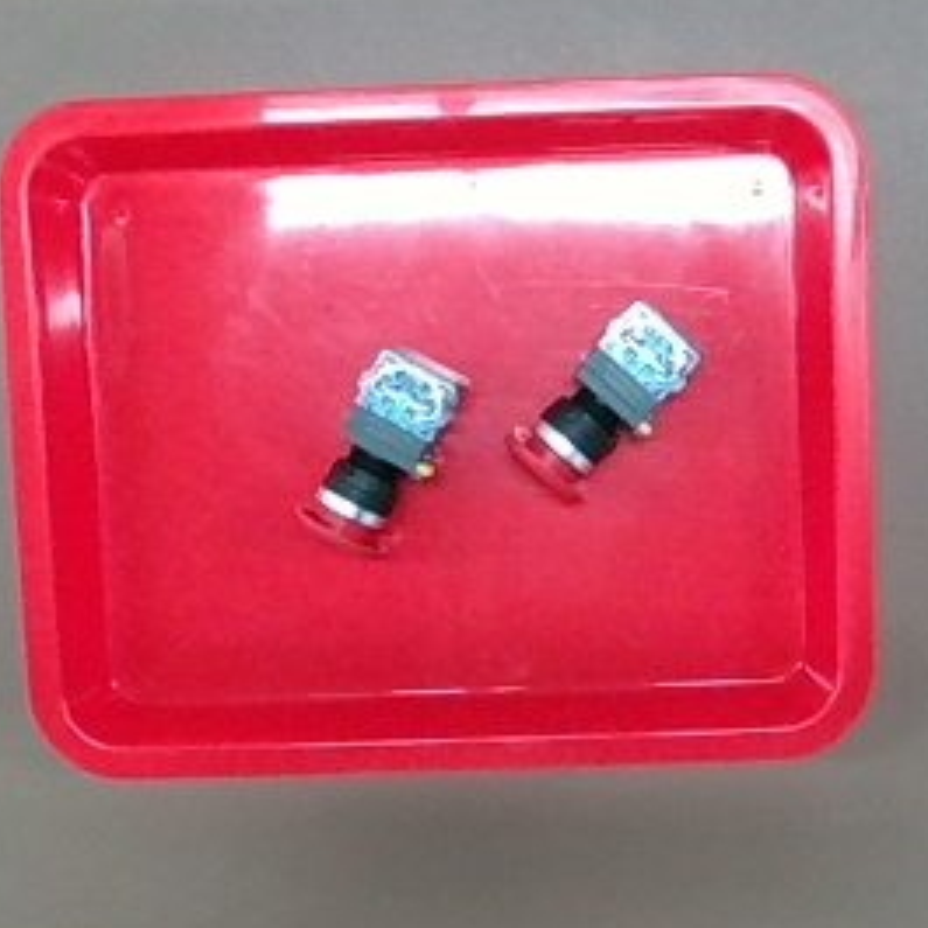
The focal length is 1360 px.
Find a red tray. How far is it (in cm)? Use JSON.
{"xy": [215, 253], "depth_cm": 54.4}
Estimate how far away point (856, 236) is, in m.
0.517
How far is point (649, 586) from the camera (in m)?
0.555
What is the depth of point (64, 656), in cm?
53.4
